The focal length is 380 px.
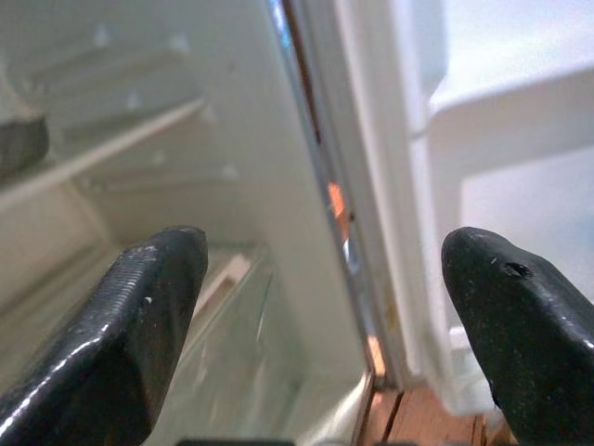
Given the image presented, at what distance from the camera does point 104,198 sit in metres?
0.491

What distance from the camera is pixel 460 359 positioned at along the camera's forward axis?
371 mm

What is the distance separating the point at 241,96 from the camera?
344 millimetres

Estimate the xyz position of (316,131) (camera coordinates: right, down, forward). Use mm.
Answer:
(18, -83, 345)

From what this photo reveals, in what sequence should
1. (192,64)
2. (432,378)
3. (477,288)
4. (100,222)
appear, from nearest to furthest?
1. (477,288)
2. (192,64)
3. (432,378)
4. (100,222)

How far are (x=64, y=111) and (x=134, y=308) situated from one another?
458 millimetres

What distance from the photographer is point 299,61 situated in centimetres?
31.4

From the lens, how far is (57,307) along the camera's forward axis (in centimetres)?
40.8

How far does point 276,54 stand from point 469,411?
404 mm

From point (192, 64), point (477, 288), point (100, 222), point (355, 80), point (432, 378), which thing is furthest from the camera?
point (100, 222)

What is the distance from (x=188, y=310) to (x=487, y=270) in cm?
6.7

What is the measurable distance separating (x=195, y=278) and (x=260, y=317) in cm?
35.5

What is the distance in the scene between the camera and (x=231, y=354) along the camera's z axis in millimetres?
389

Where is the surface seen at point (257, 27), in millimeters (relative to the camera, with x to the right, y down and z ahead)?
(-32, -159, 306)

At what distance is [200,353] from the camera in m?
0.343

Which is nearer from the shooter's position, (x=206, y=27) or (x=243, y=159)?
(x=206, y=27)

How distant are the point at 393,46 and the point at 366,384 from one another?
0.436m

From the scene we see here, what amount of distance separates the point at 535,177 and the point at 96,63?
1.416 feet

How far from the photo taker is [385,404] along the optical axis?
1.746 ft

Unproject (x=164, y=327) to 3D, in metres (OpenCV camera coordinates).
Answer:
(-0.025, 0.020, 0.072)

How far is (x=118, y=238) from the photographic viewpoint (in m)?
0.532

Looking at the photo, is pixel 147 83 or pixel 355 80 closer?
pixel 355 80
